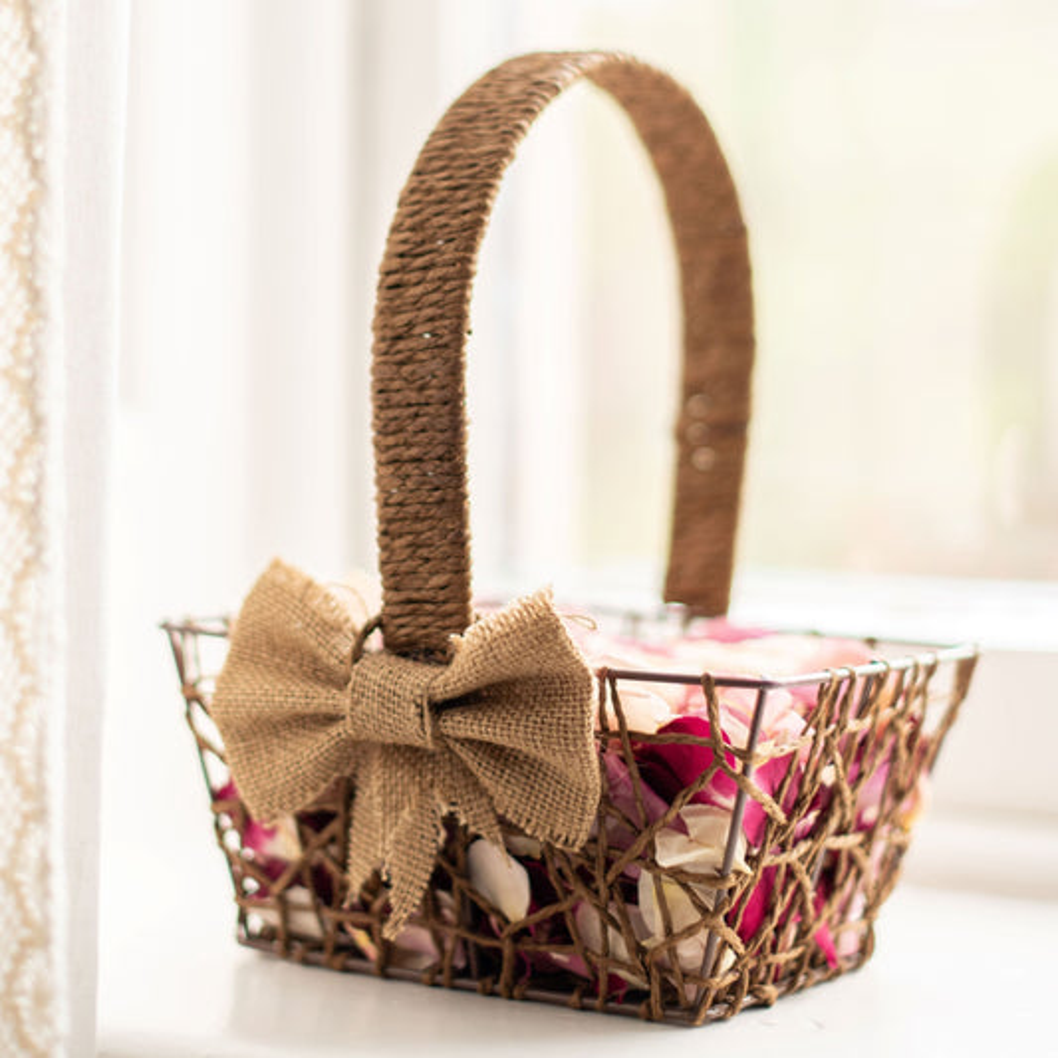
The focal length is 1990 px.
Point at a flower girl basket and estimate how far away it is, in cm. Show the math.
Position in the image: (523, 703)
Edge pixels: (499, 68), (586, 1005)
Size in pixels = √((586 - 499)² + (1005 - 68)²) = 941 px
True size ≈ 25.8 cm
Depth = focal length × true size / size in pixels = 1990 × 25.8 / 941 = 54.6 cm
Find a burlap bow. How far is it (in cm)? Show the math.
Position in the image: (409, 729)
Edge pixels: (219, 689), (596, 769)
Size in pixels = √((596 - 219)² + (769 - 689)²) = 385 px
True size ≈ 10.4 cm
Depth = focal length × true size / size in pixels = 1990 × 10.4 / 385 = 53.8 cm
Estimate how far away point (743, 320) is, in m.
0.724
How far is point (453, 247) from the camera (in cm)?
53.7
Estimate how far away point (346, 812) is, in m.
0.568
